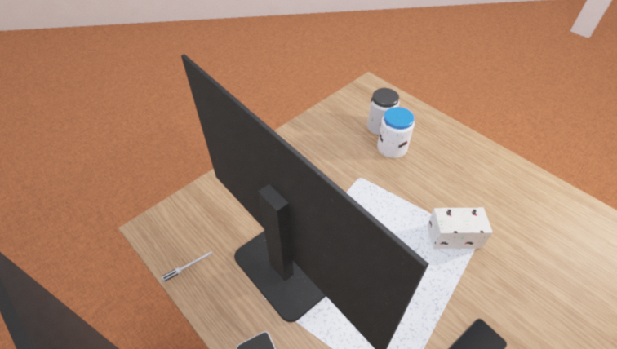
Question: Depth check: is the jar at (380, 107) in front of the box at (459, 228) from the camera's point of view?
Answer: no

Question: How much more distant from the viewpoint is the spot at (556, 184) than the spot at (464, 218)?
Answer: about 157 mm

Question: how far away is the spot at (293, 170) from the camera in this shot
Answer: about 584 mm

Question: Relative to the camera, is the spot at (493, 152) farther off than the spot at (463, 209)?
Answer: yes

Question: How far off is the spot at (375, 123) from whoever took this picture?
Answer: about 1141 mm

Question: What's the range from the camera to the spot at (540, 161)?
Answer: about 1958 mm

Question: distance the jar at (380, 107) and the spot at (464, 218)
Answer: about 386 mm

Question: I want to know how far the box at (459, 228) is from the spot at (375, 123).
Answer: about 405 mm

